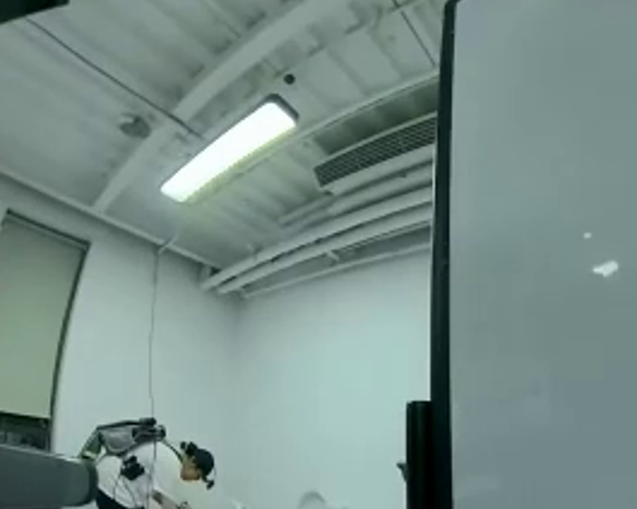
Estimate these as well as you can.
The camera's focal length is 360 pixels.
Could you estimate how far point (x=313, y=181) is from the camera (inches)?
113.7 in, roughly.
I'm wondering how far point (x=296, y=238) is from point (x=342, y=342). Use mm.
The distance is about 884 mm.
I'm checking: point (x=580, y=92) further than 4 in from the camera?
Yes.
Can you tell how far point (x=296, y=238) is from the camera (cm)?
304.3 cm from the camera.
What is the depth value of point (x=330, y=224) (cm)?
That's 276.7 cm.
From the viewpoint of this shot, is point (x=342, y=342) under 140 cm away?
No.
